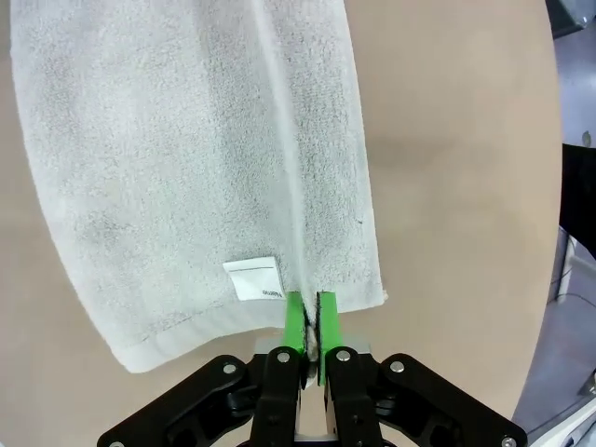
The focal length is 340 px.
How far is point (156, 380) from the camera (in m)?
0.202
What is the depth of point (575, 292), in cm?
124.4
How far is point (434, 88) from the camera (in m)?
0.169
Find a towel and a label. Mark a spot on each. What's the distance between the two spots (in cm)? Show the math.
Towel: pixel (178, 168), depth ≈ 16.2 cm
Label: pixel (253, 277), depth ≈ 18.5 cm
Gap in the image plane ≈ 6.8 cm
Depth gap = 18.5 - 16.2 = 2.3 cm
Straight-line distance = √(gap in the image plane² + depth gap²) = √(6.8² + 2.3²) = 7.2 cm
